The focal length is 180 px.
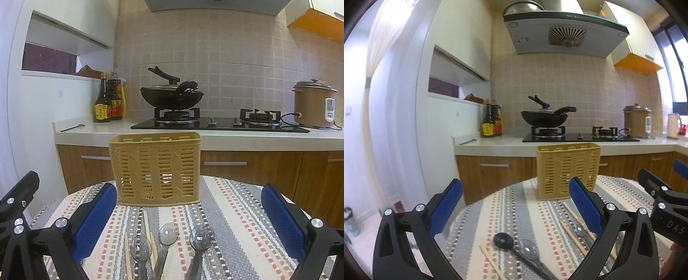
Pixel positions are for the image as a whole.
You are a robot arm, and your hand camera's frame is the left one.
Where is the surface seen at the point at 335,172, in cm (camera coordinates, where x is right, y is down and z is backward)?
(67.4, 13.9, -49.2)

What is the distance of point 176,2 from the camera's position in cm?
90.3

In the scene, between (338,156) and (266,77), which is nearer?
(338,156)

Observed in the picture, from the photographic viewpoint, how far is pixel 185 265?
20.8cm

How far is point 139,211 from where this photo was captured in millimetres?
347

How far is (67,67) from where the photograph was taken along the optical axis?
1201mm

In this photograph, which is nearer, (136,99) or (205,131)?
(205,131)

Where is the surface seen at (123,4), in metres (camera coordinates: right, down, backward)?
(-0.403, -1.011, -1.017)

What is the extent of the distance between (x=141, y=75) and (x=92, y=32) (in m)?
0.442

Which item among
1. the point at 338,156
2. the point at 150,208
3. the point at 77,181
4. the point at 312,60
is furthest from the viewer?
the point at 312,60

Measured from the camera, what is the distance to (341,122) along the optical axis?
915mm

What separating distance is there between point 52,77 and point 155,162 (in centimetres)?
63.2

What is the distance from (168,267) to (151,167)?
0.188 metres

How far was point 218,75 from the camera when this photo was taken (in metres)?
1.042

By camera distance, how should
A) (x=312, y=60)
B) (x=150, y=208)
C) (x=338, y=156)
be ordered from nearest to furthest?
(x=150, y=208) → (x=338, y=156) → (x=312, y=60)

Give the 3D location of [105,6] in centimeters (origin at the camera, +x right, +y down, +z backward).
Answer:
(-46.3, -85.6, -85.2)

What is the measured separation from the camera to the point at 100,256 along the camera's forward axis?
22.1 centimetres

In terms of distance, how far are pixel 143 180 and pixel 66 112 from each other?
617 mm

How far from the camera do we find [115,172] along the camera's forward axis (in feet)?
1.150

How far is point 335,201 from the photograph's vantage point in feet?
1.710

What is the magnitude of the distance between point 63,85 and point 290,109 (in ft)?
4.427

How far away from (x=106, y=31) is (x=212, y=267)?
1.264 m

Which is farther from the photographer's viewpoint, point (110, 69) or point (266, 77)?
point (110, 69)
